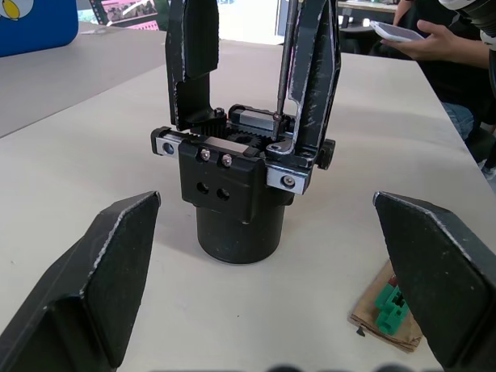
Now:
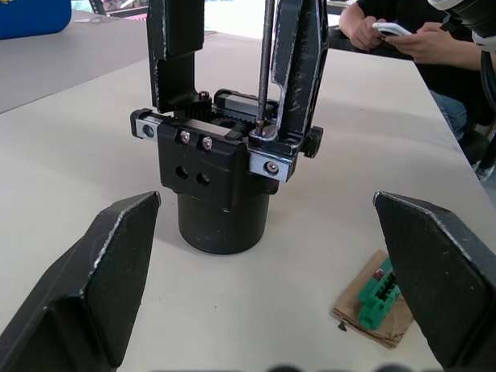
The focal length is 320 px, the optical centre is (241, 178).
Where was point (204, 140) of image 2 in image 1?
[224, 157]
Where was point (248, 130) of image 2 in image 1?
[264, 145]
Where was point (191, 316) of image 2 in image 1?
[216, 326]
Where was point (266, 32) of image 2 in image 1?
[285, 53]
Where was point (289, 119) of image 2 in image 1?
[305, 133]
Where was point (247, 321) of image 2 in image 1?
[270, 329]
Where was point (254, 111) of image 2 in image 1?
[269, 126]
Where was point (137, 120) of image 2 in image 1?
[157, 138]
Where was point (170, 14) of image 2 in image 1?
[188, 39]
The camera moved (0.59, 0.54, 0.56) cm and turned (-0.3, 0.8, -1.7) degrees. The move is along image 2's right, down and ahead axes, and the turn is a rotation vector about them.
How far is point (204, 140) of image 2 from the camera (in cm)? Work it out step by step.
In image 1: (224, 157)
Lens distortion: small
Corrected for the turn = (224, 157) rotated by (0.3, -0.8, 1.7) degrees = (220, 155)
Disparity in x = 220 - 204 = 16 px
Pixels from centre = 220 - 241 = -21 px
Depth = (focal length * move right - pixels from centre * move ahead) / disparity = (320 * 0.59 - (-21) * 0.56) / 16 = (188.8 - (-11.76)) / 16 = 200.56 / 16 = 12.5 cm
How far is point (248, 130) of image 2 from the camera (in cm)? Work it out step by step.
In image 1: (264, 145)
Lens distortion: small
Corrected for the turn = (264, 145) rotated by (0.3, -0.8, 1.7) degrees = (261, 144)
Disparity in y = 144 - 130 = 14 px
Pixels from centre = 144 - 178 = -34 px
Depth = (focal length * move down - pixels from centre * move ahead) / disparity = (320 * 0.54 - (-34) * 0.56) / 14 = (172.8 - (-19.04)) / 14 = 191.84 / 14 = 13.7 cm
